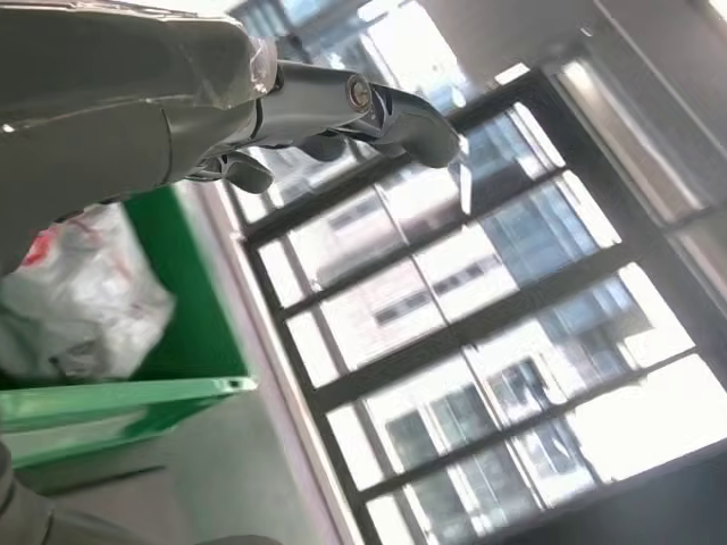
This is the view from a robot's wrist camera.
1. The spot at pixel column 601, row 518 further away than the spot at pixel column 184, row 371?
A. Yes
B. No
B
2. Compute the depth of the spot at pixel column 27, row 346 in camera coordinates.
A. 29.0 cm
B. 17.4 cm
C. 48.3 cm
A
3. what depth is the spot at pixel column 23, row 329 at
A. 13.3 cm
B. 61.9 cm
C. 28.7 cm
C
